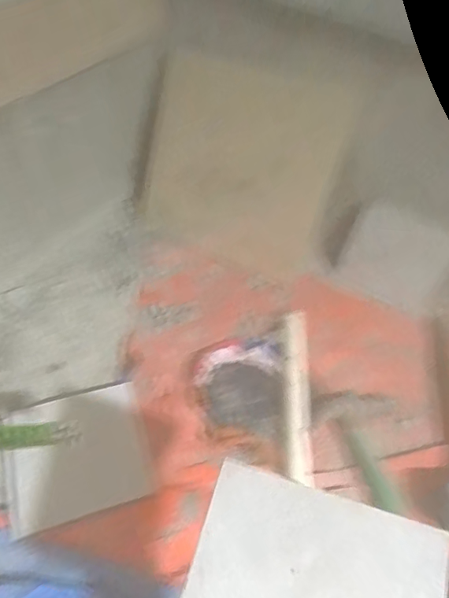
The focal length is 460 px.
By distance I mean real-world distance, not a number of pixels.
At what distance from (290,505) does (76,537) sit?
0.298 m

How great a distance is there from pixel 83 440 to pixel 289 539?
334 mm

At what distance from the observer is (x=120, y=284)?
72.6 centimetres

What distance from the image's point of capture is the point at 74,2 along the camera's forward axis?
50.8 centimetres

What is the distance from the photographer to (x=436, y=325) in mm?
718

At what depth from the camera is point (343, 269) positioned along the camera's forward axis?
738mm

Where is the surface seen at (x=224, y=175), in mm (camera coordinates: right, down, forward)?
(-1, -195, 730)

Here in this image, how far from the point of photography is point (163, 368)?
61.8 cm

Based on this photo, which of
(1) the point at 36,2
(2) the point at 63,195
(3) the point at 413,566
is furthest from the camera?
(2) the point at 63,195

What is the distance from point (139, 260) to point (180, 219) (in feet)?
0.314

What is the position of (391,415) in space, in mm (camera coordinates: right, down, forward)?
(225, 158, 622)

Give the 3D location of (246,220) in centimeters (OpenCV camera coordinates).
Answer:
(3.4, -12.5, 73.1)

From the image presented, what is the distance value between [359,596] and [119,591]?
0.286 meters

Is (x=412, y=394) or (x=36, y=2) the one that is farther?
(x=412, y=394)

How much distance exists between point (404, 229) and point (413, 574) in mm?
514

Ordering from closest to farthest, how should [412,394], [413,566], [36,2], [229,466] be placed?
[413,566], [229,466], [36,2], [412,394]

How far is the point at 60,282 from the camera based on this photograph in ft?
2.332

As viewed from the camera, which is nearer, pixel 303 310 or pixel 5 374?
pixel 5 374

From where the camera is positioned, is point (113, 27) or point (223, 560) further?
point (113, 27)

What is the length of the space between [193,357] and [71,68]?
40.1cm

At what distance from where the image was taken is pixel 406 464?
0.570 meters

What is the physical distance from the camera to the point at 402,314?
2.407 feet

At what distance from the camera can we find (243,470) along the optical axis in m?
0.316
